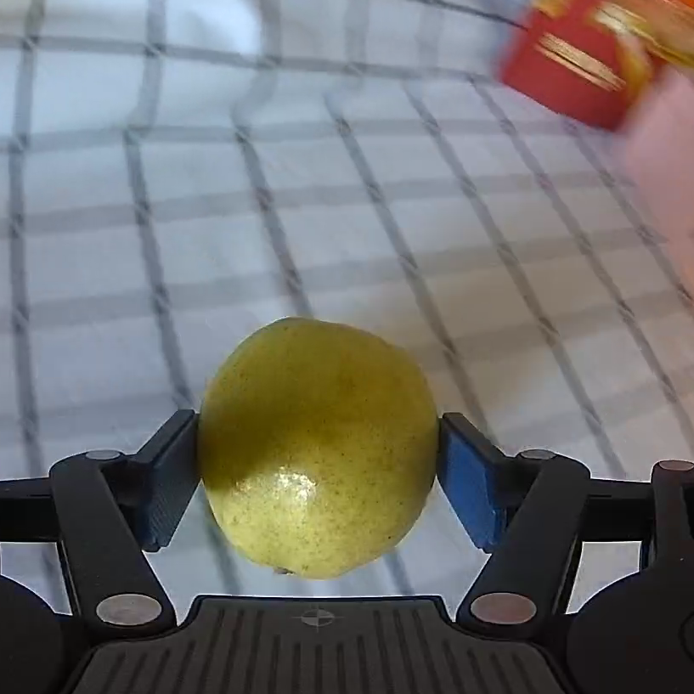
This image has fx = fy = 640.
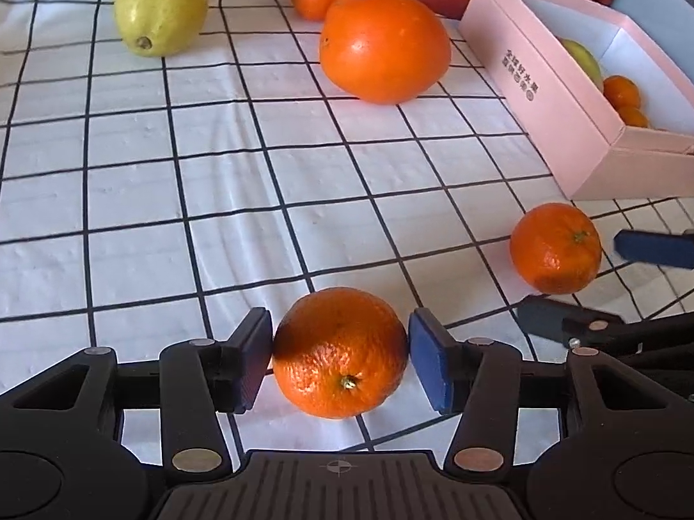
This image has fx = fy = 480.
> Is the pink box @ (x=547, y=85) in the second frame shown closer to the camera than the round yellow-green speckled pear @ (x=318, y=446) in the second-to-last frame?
nope
